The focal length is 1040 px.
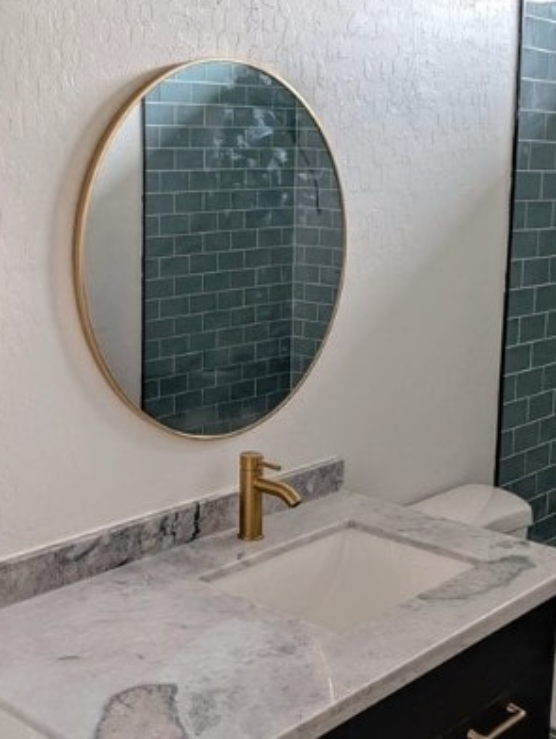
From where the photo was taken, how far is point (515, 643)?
6.29 ft

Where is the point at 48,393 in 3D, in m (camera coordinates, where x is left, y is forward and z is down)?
(0.39, 1.73, 0.04)

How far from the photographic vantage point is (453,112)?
8.43 feet

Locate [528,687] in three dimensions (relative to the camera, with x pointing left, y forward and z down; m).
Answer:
(-0.47, 1.99, 0.60)

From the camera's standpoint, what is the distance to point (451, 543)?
204cm

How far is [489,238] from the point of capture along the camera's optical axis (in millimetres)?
2790

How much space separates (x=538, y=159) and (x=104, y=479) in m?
1.67

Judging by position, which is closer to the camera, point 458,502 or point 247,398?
point 247,398

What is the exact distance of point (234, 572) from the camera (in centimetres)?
193

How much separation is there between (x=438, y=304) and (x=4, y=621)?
4.67 ft

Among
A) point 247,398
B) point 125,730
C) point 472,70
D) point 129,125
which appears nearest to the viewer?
point 125,730

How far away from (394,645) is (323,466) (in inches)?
29.5

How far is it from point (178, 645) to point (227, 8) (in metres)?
1.15

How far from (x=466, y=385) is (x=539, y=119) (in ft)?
2.51

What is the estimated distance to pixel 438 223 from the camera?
8.49 ft

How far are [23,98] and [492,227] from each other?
1.52 metres

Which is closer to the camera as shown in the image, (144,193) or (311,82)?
(144,193)

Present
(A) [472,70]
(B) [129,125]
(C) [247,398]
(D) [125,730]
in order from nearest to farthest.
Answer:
(D) [125,730] → (B) [129,125] → (C) [247,398] → (A) [472,70]

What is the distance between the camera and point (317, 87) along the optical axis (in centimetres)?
217

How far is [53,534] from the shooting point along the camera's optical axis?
1.78 m

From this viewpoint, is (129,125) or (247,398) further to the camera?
(247,398)

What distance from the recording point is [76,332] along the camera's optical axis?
176 cm

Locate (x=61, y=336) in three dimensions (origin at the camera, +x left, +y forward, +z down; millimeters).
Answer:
(365, 1739, -55)
